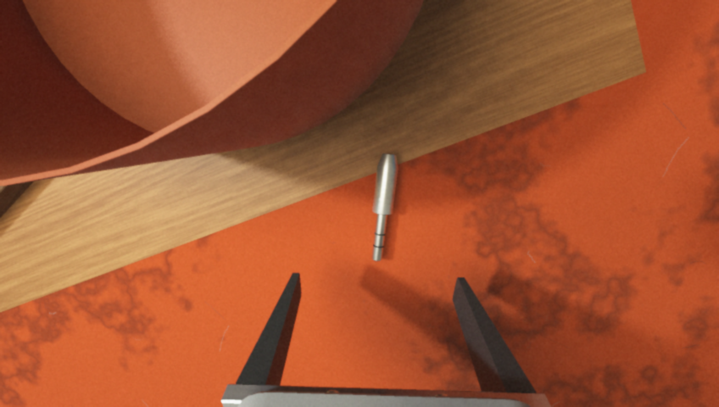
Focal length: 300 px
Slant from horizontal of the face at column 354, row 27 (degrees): 87
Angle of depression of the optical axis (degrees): 78
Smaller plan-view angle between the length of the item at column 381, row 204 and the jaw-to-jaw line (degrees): 86
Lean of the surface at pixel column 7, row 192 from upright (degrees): 1
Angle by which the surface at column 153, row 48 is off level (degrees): 0
